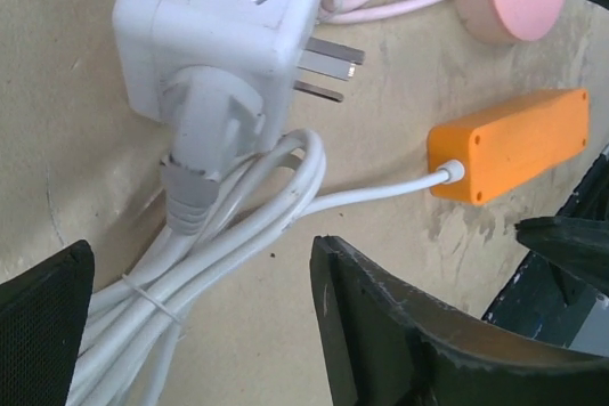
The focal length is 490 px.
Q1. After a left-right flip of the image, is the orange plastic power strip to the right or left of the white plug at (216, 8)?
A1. Left

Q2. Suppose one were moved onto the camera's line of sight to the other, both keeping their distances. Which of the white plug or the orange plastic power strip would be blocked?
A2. The orange plastic power strip

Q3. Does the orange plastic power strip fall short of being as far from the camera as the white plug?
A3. No

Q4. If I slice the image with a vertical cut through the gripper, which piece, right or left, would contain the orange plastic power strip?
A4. Right

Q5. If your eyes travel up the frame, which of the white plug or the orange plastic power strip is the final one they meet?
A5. The white plug

